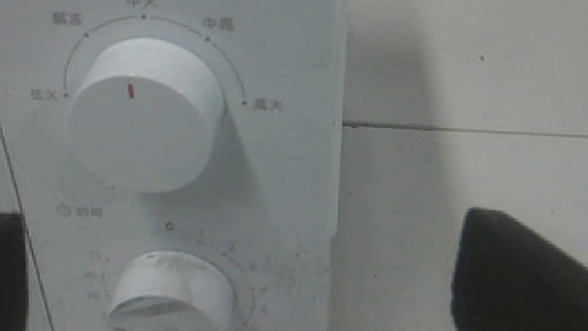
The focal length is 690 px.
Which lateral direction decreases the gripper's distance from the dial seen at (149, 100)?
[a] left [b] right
a
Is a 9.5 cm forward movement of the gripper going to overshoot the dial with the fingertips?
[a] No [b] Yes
b
